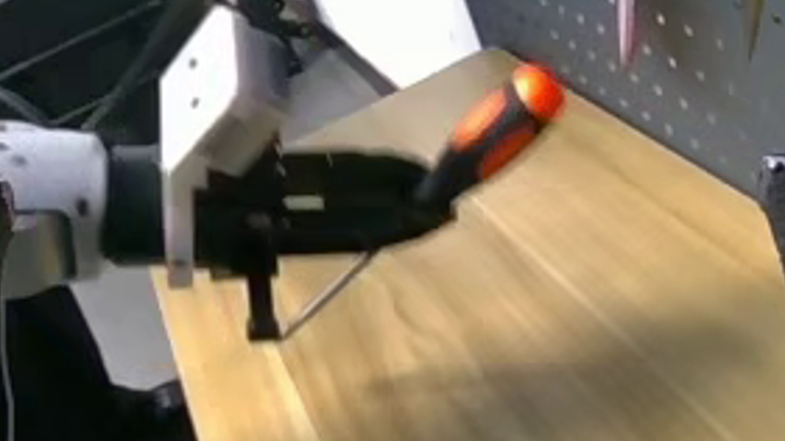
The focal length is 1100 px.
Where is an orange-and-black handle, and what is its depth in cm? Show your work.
Location: (507, 124)
Endpoints: (425, 202), (552, 76)
Size in pixels = sqrt((552 - 425)^2 + (202 - 76)^2) = 179 px
Actual size ≈ 7.4 cm
Depth = focal length * actual size / size in pixels = 1100 * 7.4 / 179 = 45.5 cm
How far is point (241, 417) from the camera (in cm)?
54.4
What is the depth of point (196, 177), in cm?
40.6
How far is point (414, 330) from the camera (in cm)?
54.8
